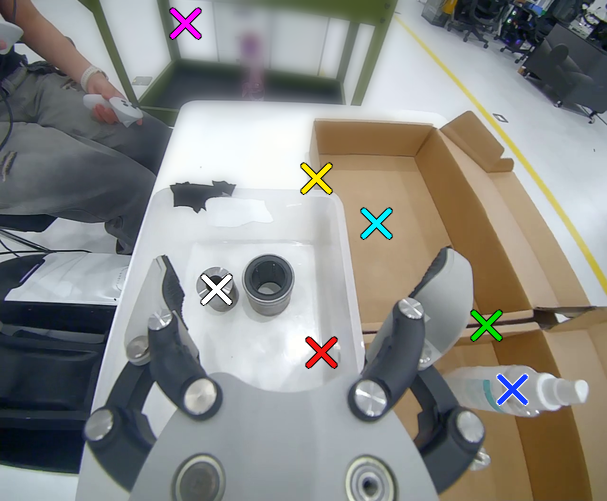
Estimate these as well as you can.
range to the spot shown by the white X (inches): 10
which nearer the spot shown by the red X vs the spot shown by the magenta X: spot shown by the red X
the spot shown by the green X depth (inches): 9
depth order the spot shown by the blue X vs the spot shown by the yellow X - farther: spot shown by the yellow X
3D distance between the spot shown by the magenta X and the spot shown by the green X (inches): 130
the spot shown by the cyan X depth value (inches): 14
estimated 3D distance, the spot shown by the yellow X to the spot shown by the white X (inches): 8
